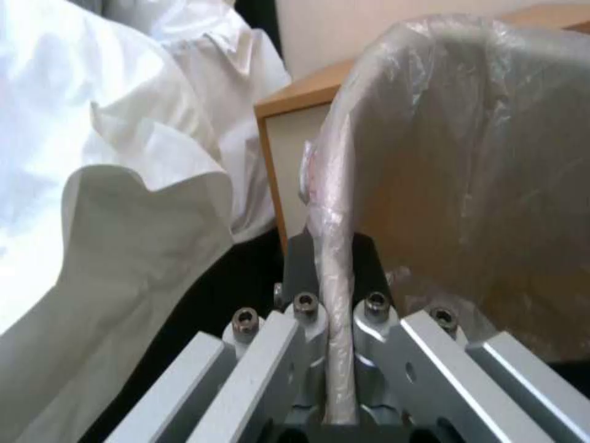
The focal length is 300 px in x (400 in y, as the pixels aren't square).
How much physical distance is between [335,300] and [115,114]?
0.549 feet

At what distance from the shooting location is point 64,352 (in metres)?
0.230

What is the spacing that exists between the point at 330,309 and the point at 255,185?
0.427 m

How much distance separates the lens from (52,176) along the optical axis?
157 millimetres

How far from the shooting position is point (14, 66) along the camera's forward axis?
174 millimetres

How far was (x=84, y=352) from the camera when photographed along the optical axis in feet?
0.808

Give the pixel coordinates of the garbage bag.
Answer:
(467, 153)

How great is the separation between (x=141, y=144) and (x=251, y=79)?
40.0cm

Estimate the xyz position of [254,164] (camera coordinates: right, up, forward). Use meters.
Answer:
(-0.069, 0.073, 0.522)

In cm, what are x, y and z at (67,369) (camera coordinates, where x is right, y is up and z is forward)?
(-17.9, -8.8, 23.5)

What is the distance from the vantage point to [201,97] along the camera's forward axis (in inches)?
17.77

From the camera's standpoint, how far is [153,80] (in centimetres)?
21.8

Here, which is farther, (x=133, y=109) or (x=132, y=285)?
(x=132, y=285)

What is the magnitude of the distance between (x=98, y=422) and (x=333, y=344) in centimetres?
28.1

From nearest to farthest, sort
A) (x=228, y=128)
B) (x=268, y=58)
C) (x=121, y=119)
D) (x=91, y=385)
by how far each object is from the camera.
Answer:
(x=121, y=119), (x=91, y=385), (x=228, y=128), (x=268, y=58)

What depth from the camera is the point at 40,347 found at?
0.211 metres

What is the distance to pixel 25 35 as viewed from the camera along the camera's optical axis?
185 mm

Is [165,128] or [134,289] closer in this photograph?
[165,128]
